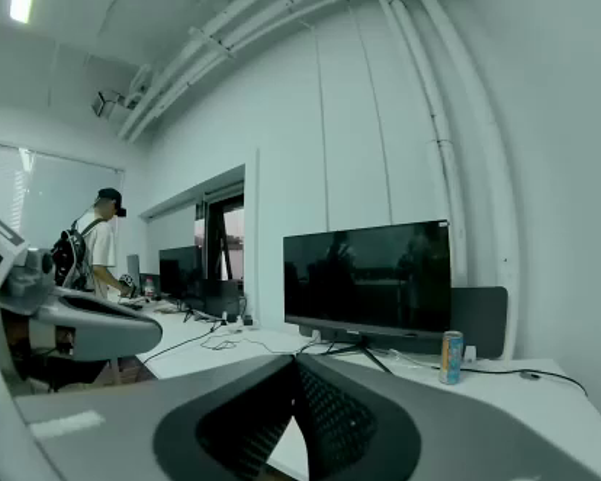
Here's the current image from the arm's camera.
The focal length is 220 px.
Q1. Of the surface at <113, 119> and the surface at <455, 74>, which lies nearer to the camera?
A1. the surface at <455, 74>

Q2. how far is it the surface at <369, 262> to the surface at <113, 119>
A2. approx. 357.4 cm

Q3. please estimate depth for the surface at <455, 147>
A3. approx. 73.2 cm

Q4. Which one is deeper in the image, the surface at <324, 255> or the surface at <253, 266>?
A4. the surface at <253, 266>

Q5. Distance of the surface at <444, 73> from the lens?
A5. approx. 73.4 cm

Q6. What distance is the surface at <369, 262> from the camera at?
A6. approx. 69.1 cm

